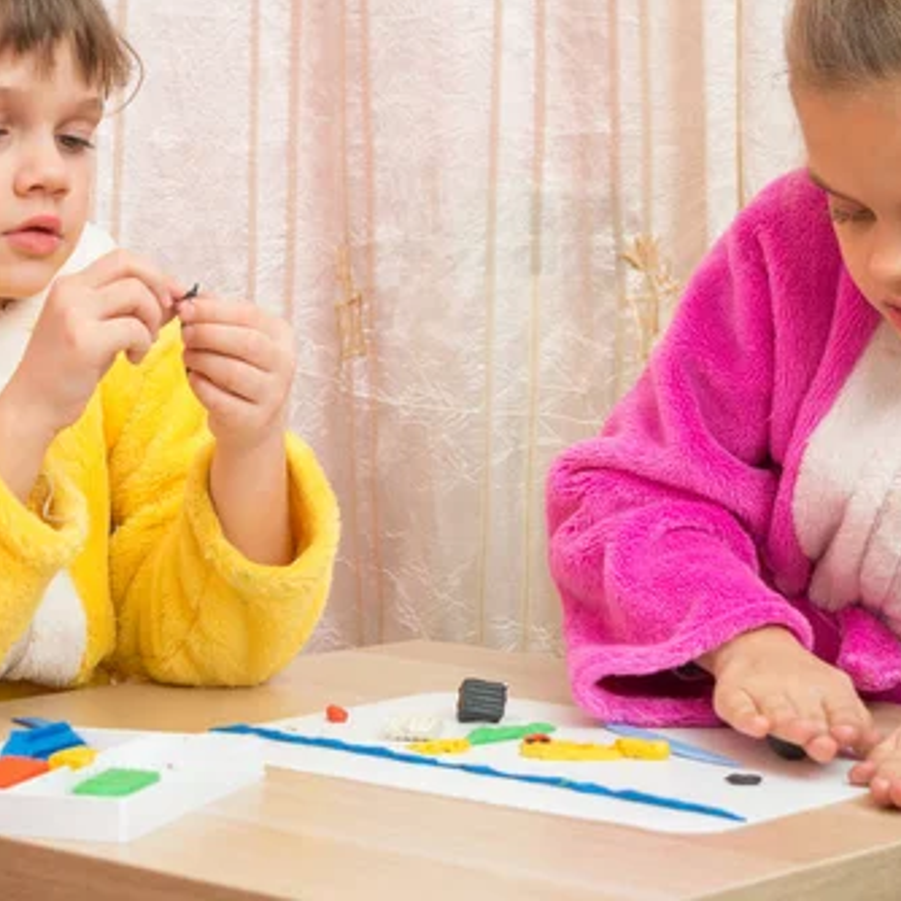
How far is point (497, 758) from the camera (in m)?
0.93
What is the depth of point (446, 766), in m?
0.94
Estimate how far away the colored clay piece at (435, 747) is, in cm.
97.9
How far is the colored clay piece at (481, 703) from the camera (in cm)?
104.9
